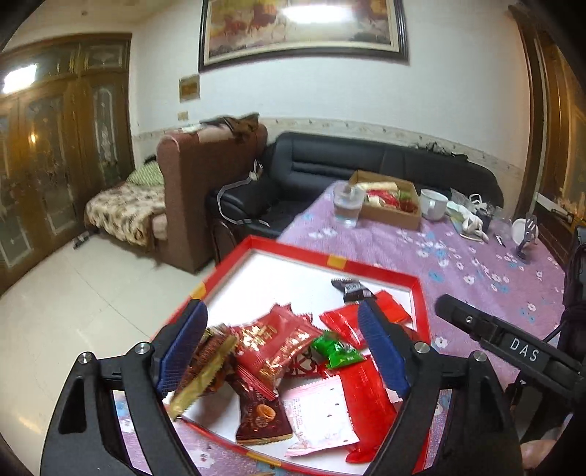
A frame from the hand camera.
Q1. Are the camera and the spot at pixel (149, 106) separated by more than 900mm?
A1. yes

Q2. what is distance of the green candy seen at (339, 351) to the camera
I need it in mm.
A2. 175mm

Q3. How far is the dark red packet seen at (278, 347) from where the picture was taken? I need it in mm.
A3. 163mm

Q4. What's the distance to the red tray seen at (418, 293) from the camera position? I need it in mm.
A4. 256mm

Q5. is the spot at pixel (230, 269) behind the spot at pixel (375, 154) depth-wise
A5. no

